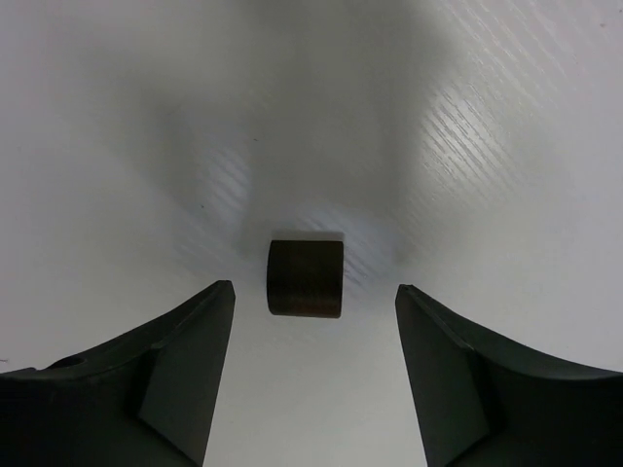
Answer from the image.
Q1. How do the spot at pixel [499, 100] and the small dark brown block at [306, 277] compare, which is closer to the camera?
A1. spot at pixel [499, 100]

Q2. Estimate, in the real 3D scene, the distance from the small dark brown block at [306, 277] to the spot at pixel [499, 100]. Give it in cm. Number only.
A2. 9.3

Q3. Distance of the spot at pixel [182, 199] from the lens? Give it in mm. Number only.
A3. 151

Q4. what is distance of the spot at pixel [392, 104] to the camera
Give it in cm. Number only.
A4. 12.8

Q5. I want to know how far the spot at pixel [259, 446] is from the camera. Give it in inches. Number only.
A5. 9.2

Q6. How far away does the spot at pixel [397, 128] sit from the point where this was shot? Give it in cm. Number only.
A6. 13.2

